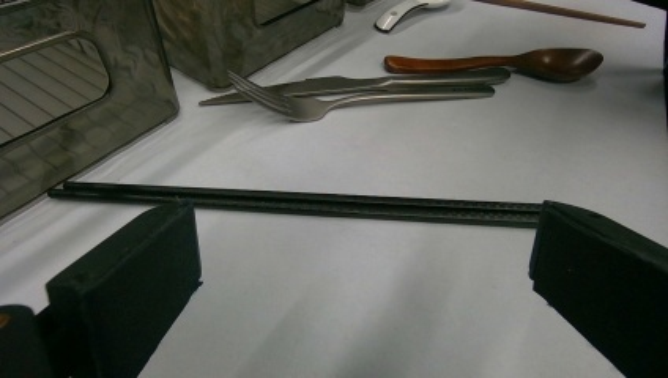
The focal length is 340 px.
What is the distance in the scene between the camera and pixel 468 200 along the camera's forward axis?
0.596ft

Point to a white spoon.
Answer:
(405, 13)

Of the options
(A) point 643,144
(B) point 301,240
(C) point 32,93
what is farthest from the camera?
(A) point 643,144

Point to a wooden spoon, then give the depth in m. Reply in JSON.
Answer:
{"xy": [504, 62], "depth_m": 0.270}

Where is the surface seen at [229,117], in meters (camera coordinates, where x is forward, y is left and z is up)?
(0.206, 0.063, 0.043)

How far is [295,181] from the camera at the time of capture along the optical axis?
0.180 m

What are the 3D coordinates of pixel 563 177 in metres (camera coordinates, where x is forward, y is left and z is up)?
(0.207, -0.139, 0.007)

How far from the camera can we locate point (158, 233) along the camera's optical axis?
0.069 meters

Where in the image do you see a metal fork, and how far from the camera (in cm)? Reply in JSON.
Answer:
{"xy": [315, 107], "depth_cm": 21.7}

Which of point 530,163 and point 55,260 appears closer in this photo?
point 55,260

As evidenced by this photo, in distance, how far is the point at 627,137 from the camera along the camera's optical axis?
0.789ft

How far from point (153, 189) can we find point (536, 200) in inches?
7.98

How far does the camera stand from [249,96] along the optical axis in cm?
19.2

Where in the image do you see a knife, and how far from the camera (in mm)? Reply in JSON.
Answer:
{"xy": [355, 84], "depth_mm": 237}

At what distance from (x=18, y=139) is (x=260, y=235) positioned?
10.3cm

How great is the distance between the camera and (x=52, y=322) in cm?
5.3

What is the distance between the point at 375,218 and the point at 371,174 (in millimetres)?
29

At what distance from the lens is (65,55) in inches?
8.72

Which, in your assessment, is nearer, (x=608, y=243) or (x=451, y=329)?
(x=608, y=243)

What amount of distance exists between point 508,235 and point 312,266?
0.101 metres

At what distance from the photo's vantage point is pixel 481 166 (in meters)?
0.204
